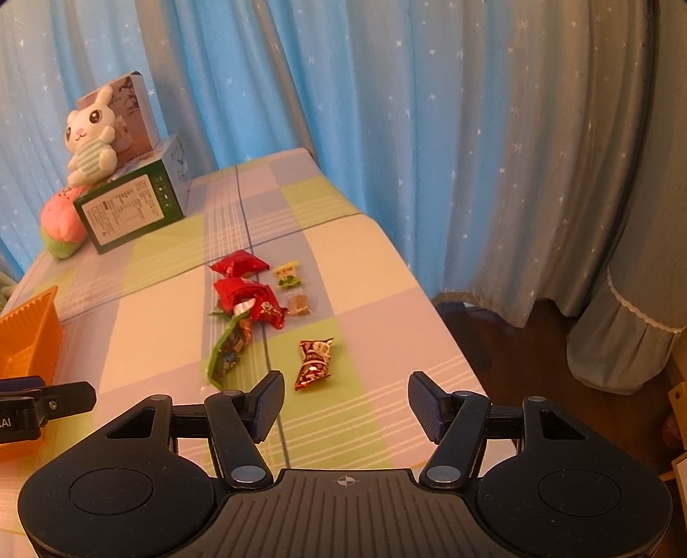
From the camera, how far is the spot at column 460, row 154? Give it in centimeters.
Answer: Approximately 87.6cm
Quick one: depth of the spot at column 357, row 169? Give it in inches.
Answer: Approximately 36.0in
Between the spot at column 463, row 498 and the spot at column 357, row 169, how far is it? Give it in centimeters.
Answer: Approximately 93.5cm
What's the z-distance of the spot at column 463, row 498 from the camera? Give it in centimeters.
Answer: Approximately 4.8cm
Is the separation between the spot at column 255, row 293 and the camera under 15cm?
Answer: No
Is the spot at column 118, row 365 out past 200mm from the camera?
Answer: Yes
